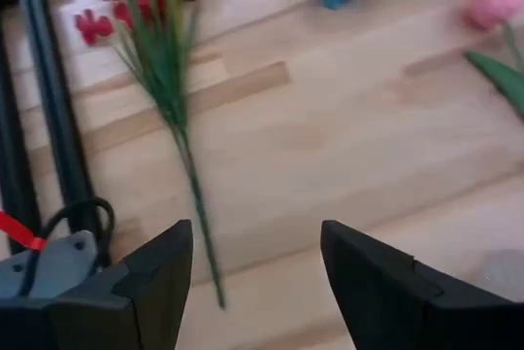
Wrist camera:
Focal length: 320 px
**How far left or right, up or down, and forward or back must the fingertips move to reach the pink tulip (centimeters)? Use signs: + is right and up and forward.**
(21, 9, 21)

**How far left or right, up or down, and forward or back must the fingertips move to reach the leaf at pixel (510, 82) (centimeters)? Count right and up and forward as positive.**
(23, 4, 18)

